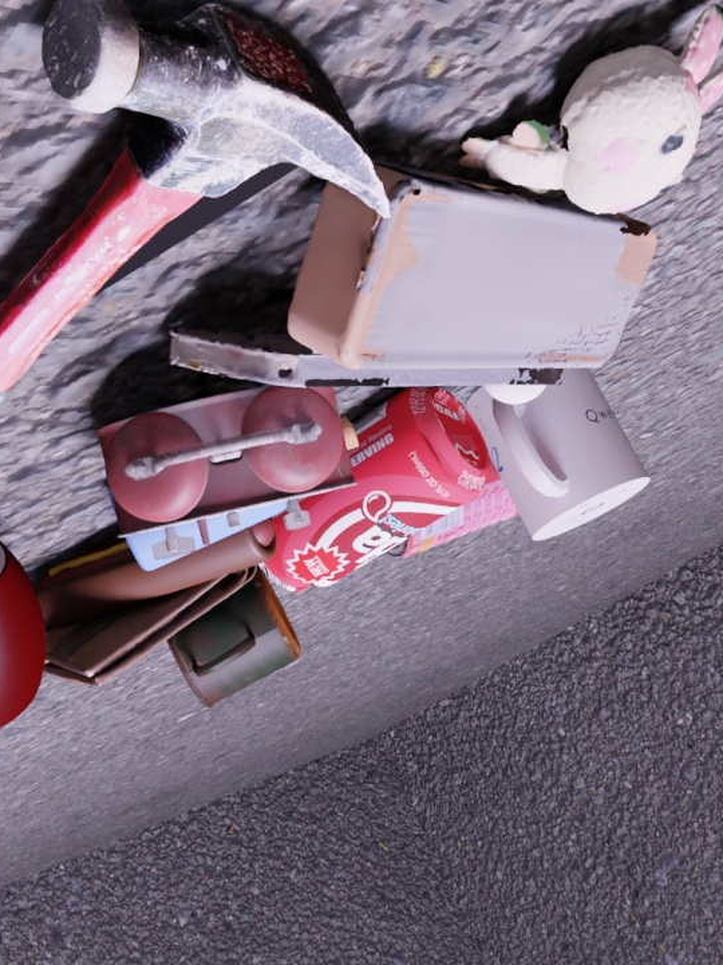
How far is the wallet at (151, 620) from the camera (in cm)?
73.4
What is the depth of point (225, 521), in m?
0.624
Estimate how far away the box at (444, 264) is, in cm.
54.0
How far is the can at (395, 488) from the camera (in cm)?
72.8
